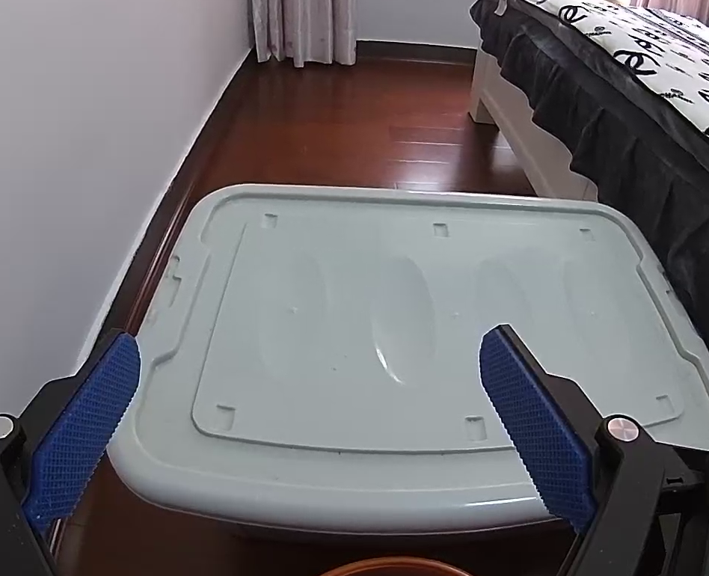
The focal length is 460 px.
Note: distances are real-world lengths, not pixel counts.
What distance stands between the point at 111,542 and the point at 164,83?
100.4cm

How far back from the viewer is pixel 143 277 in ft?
3.038

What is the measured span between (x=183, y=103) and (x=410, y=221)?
33.51 inches

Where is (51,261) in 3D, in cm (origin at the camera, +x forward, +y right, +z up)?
(60.0, -46.8, 2.5)

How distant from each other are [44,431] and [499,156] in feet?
5.103

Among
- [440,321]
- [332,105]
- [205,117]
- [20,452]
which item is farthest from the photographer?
[332,105]

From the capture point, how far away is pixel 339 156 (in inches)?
54.93

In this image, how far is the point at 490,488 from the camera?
35.1 cm

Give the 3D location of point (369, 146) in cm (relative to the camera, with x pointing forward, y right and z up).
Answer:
(144.3, 5.4, 45.6)

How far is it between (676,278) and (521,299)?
9.61 inches

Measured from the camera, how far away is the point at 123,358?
0.098 m

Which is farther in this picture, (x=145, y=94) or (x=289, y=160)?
(x=289, y=160)

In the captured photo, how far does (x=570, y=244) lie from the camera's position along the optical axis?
1.906 feet

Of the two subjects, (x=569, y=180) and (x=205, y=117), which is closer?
(x=569, y=180)

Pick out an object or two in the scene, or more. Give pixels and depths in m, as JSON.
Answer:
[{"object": "grey storage box", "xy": [414, 325], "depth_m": 0.479}]

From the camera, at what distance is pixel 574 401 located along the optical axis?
0.085 metres

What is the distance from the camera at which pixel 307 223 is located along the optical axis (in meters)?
0.583

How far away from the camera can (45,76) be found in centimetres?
50.2
